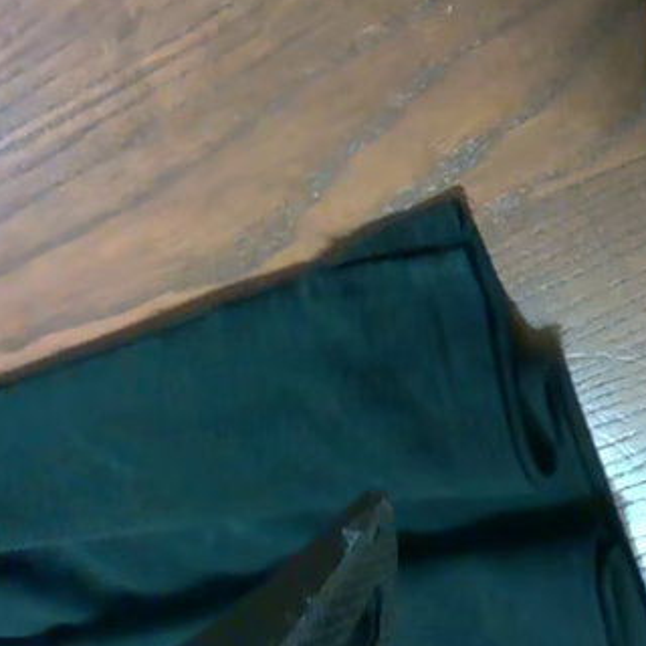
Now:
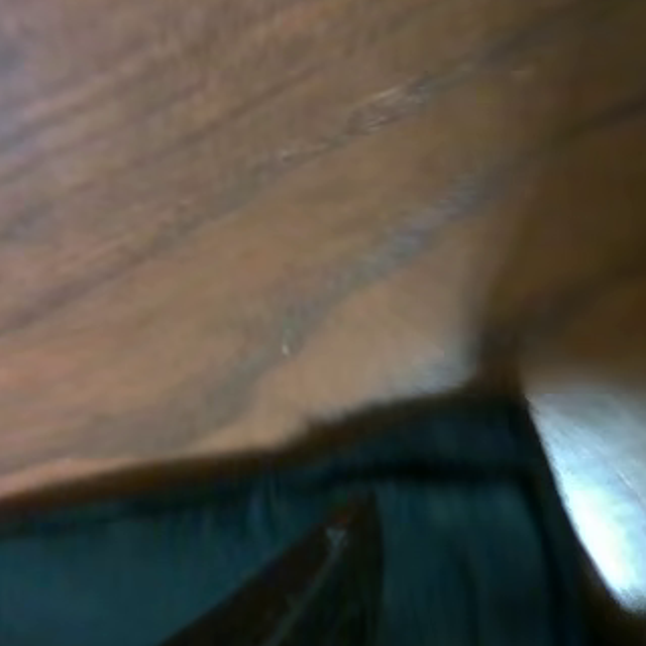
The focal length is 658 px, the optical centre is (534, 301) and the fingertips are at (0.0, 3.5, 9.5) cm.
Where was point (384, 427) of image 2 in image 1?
[380, 233]
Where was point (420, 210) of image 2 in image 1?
[395, 95]
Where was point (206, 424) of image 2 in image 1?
[264, 253]
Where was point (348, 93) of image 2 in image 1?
[348, 30]
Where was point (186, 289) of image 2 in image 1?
[249, 164]
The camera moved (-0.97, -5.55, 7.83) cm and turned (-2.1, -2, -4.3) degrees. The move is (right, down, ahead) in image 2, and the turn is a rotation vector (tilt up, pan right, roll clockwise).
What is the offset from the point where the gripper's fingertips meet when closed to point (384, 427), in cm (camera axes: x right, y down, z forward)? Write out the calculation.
Same point in image 1: (380, 233)
Lens distortion: small
Without the rotation = (380, 233) rotated by (2.1, 2, 4.3) degrees = (410, 199)
Disparity in y = 199 - 427 = -228 px
Pixels from centre = 199 - 301 = -102 px
Depth = (focal length × move down - pixels from centre × move ahead) / disparity = (658 × (-5.55) - (-102) × 7.83) / (-228) = (-3651.9 - (-798.66)) / (-228) = -2853.24 / (-228) = 12.5 cm
Right of the camera = (x - centre x) × depth / focal length = (384 - 534) × 12.5 / 658 = -2.8 cm
Down from the camera = (y - centre y) × depth / focal length = (427 - 301) × 12.5 / 658 = 2.4 cm
Offset = (right, down, depth) - fingertips = (-2.8, 2.4, 12.5) - (0.0, 3.5, 9.5) = (-2.8, -1.1, 3.0) cm
Between the fingers? no
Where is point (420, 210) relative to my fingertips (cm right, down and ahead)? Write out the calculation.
Same point in image 1: (395, 95)
Lens distortion: small
Without the rotation = (395, 95) rotated by (2.1, 2, 4.3) degrees = (434, 61)
Disparity in y = 61 - 210 = -149 px
Pixels from centre = 61 - 301 = -240 px
Depth = (focal length × move down - pixels from centre × move ahead) / disparity = (658 × (-5.55) - (-240) × 7.83) / (-149) = (-3651.9 - (-1879.2)) / (-149) = -1772.7 / (-149) = 11.9 cm
Right of the camera = (x - centre x) × depth / focal length = (420 - 534) × 11.9 / 658 = -2.1 cm
Down from the camera = (y - centre y) × depth / focal length = (210 - 301) × 11.9 / 658 = -1.6 cm
Offset = (right, down, depth) - fingertips = (-2.1, -1.6, 11.9) - (0.0, 3.5, 9.5) = (-2.1, -5.1, 2.4) cm
Between the fingers? no
